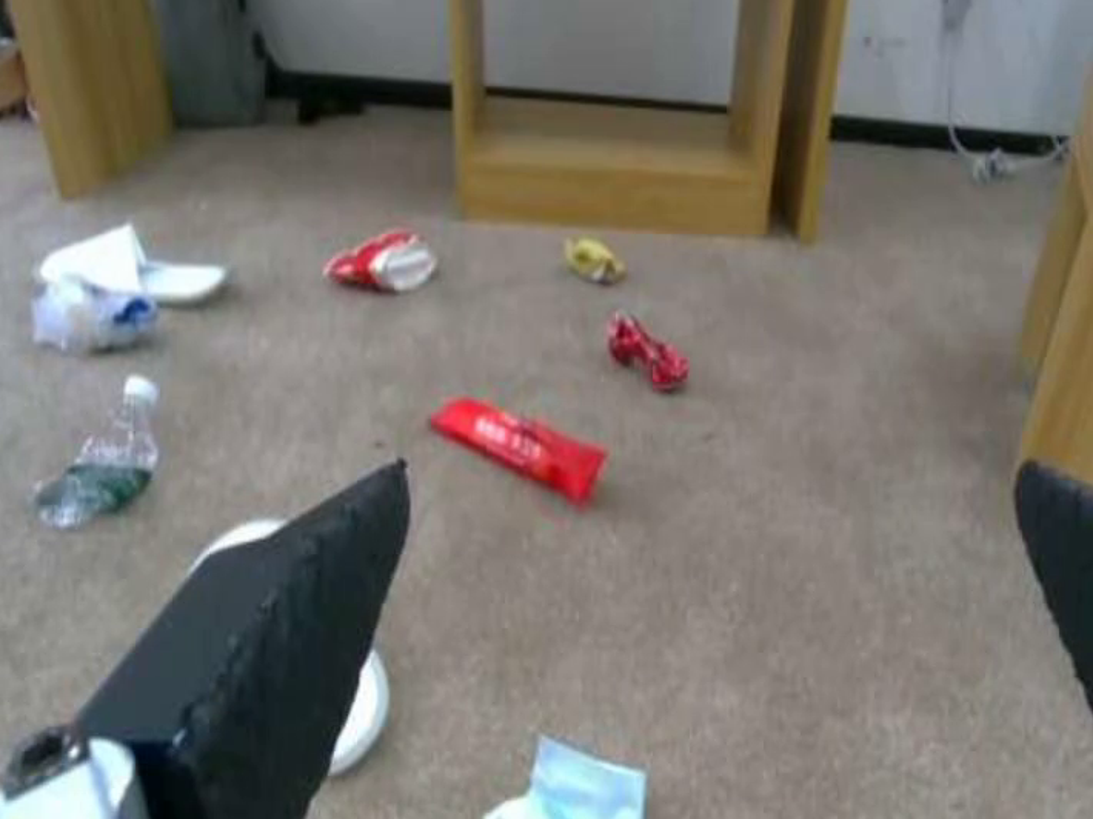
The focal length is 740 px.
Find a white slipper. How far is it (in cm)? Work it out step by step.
Pixel: (111, 259)
Opposite edges: (58, 248), (225, 279)
Size in the image = √((225 − 58)² + (279 − 248)²) = 170 px
Physical size ≈ 24.8 cm
Distance from the camera = focal length × physical size ÷ size in the image = 740 × 24.8 ÷ 170 = 108.0 cm
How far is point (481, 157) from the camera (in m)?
1.34
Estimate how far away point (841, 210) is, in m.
1.60
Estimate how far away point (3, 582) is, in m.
0.68
